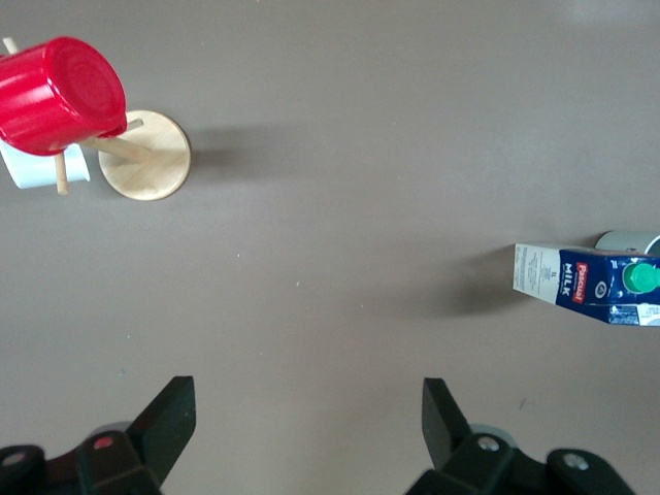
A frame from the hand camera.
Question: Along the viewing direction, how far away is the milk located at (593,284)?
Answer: Roughly 441 mm

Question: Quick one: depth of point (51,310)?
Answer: Roughly 584 mm

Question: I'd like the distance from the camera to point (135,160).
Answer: Roughly 532 mm

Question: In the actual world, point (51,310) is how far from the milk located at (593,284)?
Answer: Roughly 722 mm

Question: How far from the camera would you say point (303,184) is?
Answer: Roughly 583 mm

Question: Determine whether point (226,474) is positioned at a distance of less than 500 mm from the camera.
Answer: No

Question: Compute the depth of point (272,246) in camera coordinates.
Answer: Roughly 590 mm

